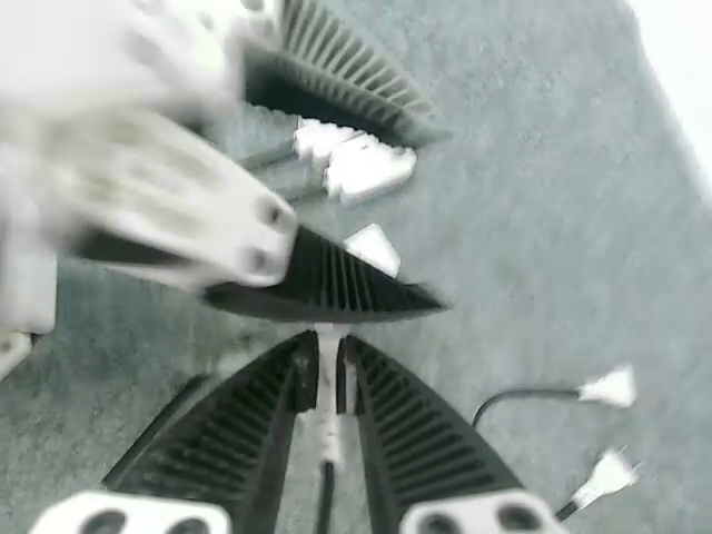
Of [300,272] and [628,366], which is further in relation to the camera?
[628,366]

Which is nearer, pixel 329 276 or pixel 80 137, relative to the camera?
pixel 80 137

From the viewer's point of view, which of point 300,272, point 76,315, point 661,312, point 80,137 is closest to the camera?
point 80,137

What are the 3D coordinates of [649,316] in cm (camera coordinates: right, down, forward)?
(21.5, 3.7, 38.3)

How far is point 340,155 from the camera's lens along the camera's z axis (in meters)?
0.310

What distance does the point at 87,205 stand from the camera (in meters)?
0.084

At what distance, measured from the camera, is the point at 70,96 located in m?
0.080

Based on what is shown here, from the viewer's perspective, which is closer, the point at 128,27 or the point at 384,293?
the point at 128,27

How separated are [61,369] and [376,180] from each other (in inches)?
7.79

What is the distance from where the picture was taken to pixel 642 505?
33.6cm

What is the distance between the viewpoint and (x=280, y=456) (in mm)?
101

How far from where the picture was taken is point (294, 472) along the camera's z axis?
0.265m

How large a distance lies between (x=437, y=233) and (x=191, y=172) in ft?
0.837

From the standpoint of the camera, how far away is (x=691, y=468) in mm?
360

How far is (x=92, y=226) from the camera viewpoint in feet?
0.283

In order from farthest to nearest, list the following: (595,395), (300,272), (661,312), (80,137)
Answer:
(661,312) > (595,395) > (300,272) > (80,137)

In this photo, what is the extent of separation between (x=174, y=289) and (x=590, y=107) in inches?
14.04

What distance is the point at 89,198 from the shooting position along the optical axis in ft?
0.277

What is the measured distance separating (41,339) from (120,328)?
0.115ft

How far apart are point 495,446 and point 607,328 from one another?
0.129 m

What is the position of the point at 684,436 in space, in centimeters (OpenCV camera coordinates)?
(23.2, 12.3, 36.5)

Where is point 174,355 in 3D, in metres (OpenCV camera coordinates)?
(-0.100, 0.046, 0.263)

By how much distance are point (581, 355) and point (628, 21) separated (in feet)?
1.012
